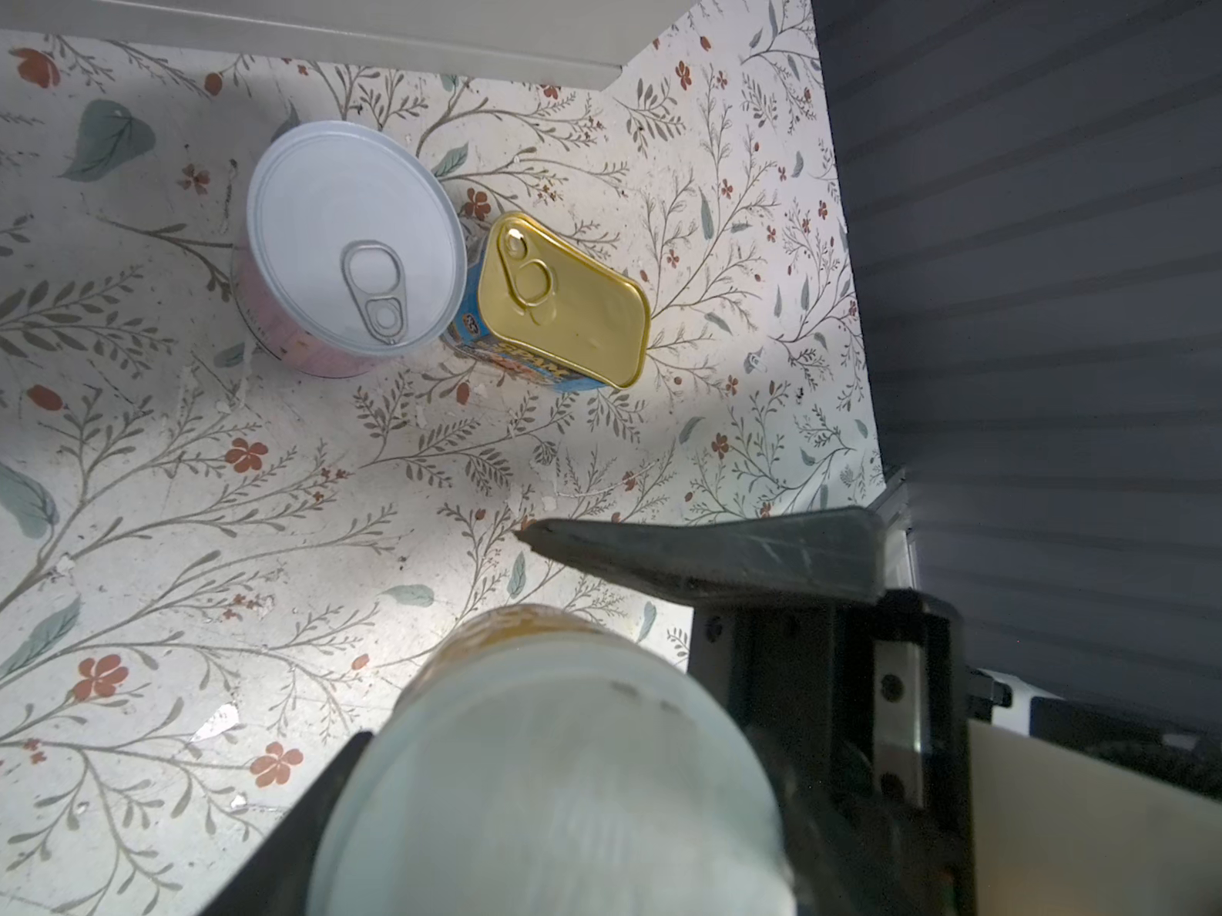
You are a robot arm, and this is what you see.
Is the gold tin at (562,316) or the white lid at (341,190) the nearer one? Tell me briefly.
Should be the white lid.

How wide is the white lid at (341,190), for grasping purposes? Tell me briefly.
7.3cm wide.

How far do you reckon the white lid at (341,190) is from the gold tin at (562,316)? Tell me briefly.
About 10.7cm, straight-line.

